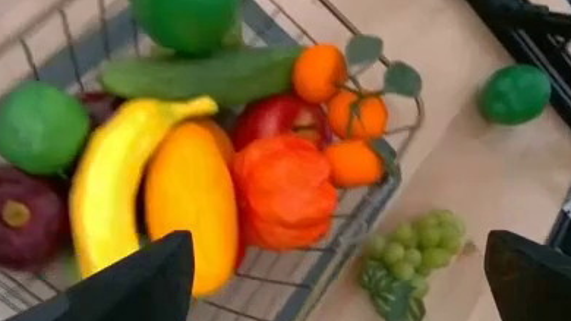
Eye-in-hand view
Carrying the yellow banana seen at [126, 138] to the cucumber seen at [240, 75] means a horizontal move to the right in the frame.
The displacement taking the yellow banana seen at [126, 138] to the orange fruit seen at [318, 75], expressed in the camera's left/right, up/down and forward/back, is 4 inches to the right, 2 inches up and 3 inches forward.
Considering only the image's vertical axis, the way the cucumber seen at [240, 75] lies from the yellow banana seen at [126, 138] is up.
